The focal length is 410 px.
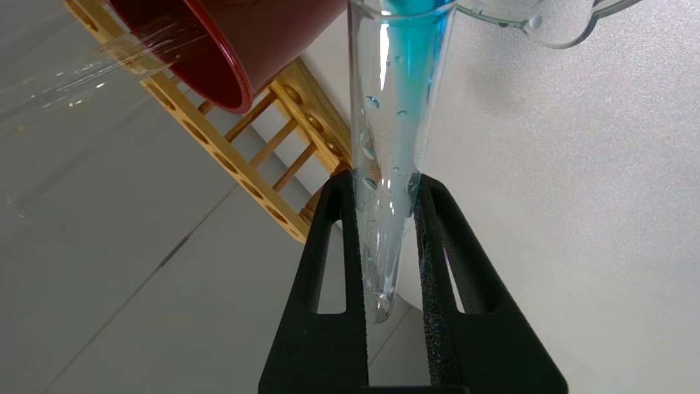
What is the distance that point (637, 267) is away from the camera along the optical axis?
225mm

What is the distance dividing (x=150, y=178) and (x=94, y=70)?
0.122m

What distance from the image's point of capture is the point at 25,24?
36.7 cm

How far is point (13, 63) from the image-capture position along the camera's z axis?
0.369 meters

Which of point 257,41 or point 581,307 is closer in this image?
point 257,41

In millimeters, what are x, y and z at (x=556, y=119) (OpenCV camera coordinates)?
(91, -34, 182)

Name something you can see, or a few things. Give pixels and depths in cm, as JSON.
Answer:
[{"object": "container", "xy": [554, 17], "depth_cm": 11.8}]

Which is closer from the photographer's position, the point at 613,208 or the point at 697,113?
the point at 697,113

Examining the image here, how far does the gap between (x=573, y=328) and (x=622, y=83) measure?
0.268 metres

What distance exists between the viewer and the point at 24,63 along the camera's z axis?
373mm

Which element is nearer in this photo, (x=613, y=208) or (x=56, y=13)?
(x=613, y=208)

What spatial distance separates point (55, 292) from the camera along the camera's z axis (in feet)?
1.427

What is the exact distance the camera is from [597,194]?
7.91 inches

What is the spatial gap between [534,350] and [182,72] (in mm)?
172

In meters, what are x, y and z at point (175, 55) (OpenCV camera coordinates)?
(-0.075, -0.060, 0.177)

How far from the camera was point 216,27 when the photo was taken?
118 millimetres

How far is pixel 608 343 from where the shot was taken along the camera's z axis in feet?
1.063
